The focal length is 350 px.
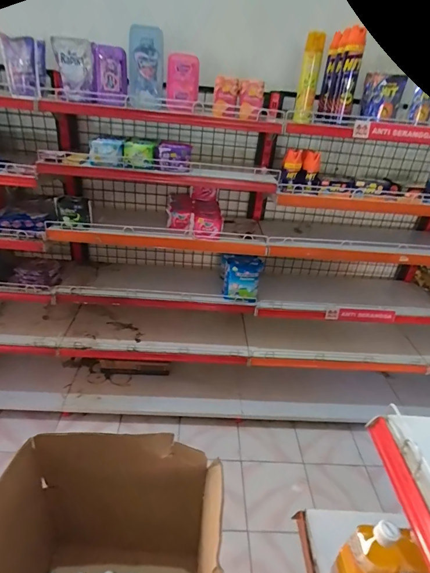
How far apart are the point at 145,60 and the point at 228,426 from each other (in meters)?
1.645

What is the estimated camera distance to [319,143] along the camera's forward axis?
5.123 feet

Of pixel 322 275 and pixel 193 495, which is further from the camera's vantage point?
pixel 322 275

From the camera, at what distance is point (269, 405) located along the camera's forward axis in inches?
73.43

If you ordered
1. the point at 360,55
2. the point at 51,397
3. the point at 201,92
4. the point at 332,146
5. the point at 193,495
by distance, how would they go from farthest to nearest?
1. the point at 51,397
2. the point at 332,146
3. the point at 201,92
4. the point at 360,55
5. the point at 193,495

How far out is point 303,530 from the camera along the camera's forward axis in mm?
715

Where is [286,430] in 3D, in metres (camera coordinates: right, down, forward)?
(0.373, 0.756, 1.856)

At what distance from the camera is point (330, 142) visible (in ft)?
5.119

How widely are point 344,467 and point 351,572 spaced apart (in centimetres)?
121.4

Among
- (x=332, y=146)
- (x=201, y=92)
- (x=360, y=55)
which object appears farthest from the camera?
(x=332, y=146)

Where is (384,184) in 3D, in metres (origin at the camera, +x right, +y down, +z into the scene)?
(0.656, -0.395, 1.373)

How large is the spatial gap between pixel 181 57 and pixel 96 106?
361mm

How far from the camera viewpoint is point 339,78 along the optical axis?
49.99 inches

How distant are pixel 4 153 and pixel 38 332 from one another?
0.812m

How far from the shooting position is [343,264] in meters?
1.860

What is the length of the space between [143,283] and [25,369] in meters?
0.741

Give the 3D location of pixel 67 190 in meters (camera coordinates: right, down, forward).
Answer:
(-0.663, -0.433, 1.596)

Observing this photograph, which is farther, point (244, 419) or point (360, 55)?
point (244, 419)

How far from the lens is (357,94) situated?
130.7cm

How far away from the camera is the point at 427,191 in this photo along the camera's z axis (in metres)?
1.360

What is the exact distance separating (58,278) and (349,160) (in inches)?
55.29

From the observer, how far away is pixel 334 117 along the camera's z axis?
1.301 meters

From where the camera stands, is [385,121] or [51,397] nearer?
[385,121]
